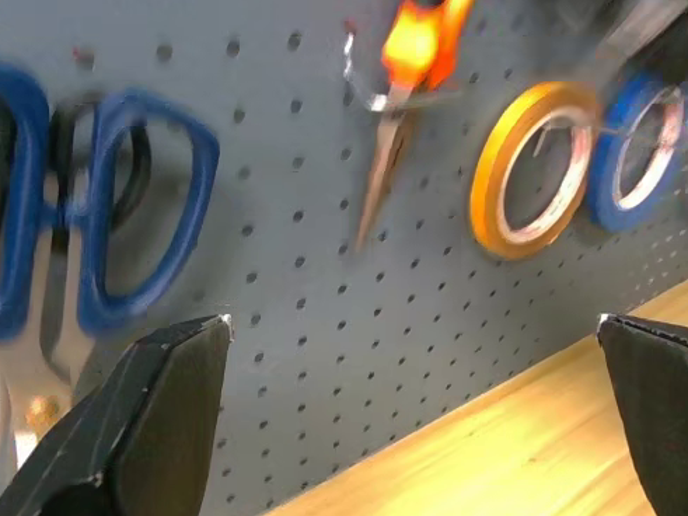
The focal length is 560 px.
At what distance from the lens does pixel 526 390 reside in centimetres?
43.3

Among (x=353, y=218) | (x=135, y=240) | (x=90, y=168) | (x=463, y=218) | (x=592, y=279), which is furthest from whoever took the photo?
(x=592, y=279)

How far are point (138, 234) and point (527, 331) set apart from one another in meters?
0.31

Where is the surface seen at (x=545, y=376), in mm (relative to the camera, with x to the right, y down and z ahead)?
(167, 98, 446)

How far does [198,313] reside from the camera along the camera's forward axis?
243 mm

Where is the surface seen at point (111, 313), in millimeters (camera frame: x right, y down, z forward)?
(-73, 17, 175)

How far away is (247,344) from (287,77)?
0.409 feet

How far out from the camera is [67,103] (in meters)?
0.18

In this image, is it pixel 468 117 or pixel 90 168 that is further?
pixel 468 117

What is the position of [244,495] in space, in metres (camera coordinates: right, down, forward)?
(-0.059, 0.141, 0.322)

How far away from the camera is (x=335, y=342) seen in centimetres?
30.2

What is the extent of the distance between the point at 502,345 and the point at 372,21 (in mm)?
268

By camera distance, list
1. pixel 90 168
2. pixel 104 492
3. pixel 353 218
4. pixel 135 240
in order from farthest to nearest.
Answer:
pixel 353 218, pixel 135 240, pixel 90 168, pixel 104 492

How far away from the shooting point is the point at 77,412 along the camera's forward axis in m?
0.07

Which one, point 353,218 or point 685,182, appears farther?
point 685,182

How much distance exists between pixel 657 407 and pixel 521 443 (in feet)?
1.10

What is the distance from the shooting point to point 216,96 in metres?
0.20

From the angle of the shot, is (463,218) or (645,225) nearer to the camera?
(463,218)

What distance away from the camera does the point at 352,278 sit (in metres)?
0.28

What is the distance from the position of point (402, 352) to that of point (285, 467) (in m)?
0.10

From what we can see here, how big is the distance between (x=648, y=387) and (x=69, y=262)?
0.508 feet

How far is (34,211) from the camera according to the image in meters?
0.15

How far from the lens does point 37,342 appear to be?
0.17m
